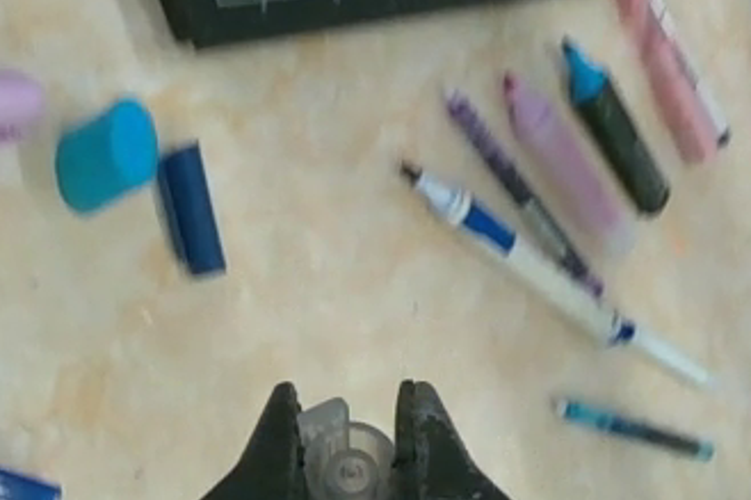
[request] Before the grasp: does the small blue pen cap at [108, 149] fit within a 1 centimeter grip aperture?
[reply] no
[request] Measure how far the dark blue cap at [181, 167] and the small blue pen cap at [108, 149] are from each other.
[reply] That's roughly 4.0 centimeters.
